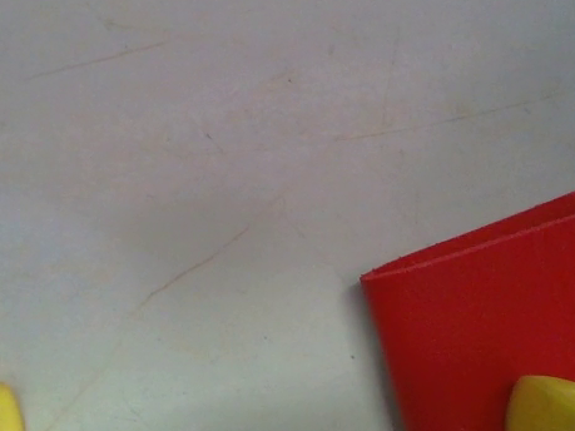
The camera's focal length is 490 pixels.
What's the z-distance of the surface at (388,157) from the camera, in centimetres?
The camera is separated from the surface at (388,157) by 10.6 cm.
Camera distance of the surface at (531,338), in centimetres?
The surface at (531,338) has a depth from the camera of 10.3 cm.
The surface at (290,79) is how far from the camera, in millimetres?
The camera is separated from the surface at (290,79) by 103 mm.
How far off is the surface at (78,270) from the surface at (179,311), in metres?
As the crow flies, the surface at (179,311) to the surface at (78,270) is 0.021 m.
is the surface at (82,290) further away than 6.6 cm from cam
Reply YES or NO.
YES
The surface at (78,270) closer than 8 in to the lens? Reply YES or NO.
YES
